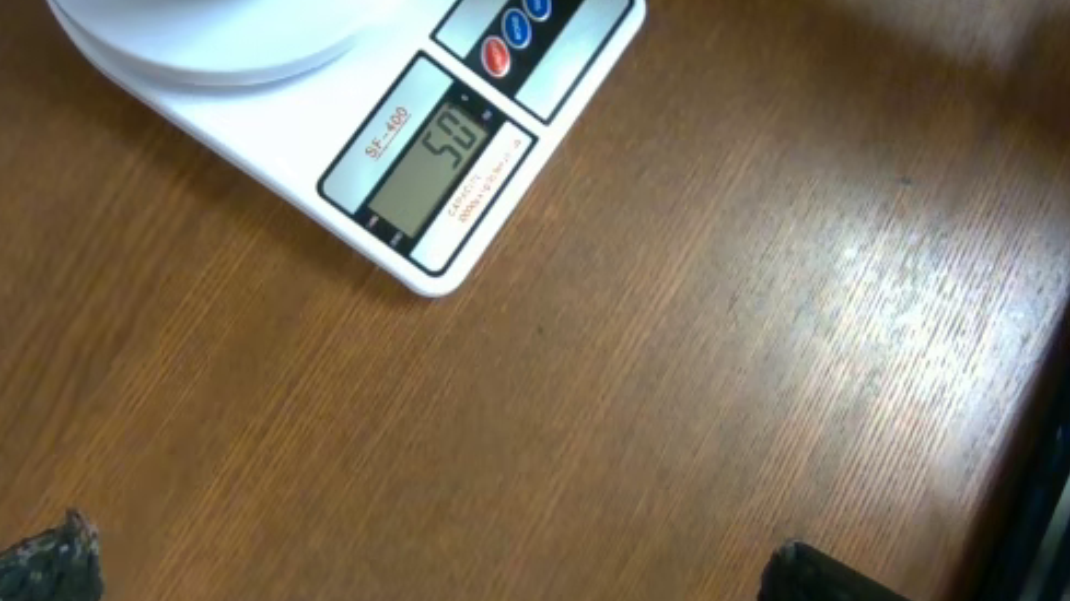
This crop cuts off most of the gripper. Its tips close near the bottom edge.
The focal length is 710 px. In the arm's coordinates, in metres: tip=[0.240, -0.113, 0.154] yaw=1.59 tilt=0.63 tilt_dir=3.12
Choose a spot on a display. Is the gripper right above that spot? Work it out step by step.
Display: pixel (451, 138)
Where the gripper would land: (424, 496)
Gap right in the picture ≈ 0.009 m
Gap up in the picture ≈ 0.131 m
Picture right, in the arm's axes = (cos(yaw), sin(yaw)) = (cos(1.59), sin(1.59)) = (-0.019, 1.000)
Picture up, in the arm's axes = (-sin(yaw), cos(yaw)) = (-1.000, -0.019)
Move = gap right × picture right + gap up × picture up = 0.009 × (-0.019, 1.000) + 0.131 × (-1.000, -0.019) = (-0.131, 0.007) m
New position = tip + move = (0.240, -0.113) + (-0.131, 0.007) = (0.109, -0.106) m
Length of the move = √((-0.131)² + 0.007²) = 0.131 m
Lined up (within 0.02 m)? 0.131 ≥ 0.02, so no
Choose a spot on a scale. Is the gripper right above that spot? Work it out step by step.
Scale: pixel (384, 75)
Where the gripper would land: (424, 496)
Gap right in the picture ≈ -0.017 m
Gap up in the picture ≈ 0.153 m
Picture right, in the arm's axes = (cos(yaw), sin(yaw)) = (cos(1.59), sin(1.59)) = (-0.019, 1.000)
Picture up, in the arm's axes = (-sin(yaw), cos(yaw)) = (-1.000, -0.019)
Move = gap right × picture right + gap up × picture up = -0.017 × (-0.019, 1.000) + 0.153 × (-1.000, -0.019) = (-0.153, -0.020) m
New position = tip + move = (0.240, -0.113) + (-0.153, -0.020) = (0.087, -0.133) m
Length of the move = √((-0.153)² + (-0.020)²) = 0.154 m
Lined up (within 0.02 m)? 0.154 ≥ 0.02, so no
